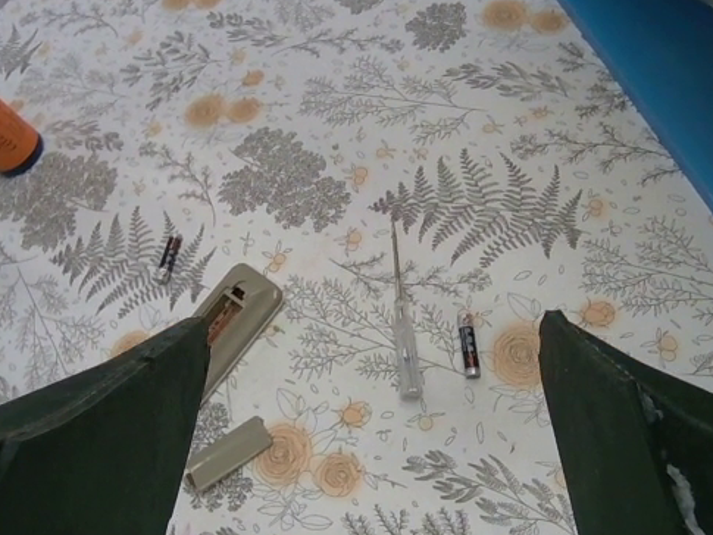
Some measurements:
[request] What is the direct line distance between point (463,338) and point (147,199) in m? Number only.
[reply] 0.305
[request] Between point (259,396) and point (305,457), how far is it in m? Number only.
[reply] 0.055
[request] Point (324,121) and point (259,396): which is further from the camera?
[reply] point (324,121)
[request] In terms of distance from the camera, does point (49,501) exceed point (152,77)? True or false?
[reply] false
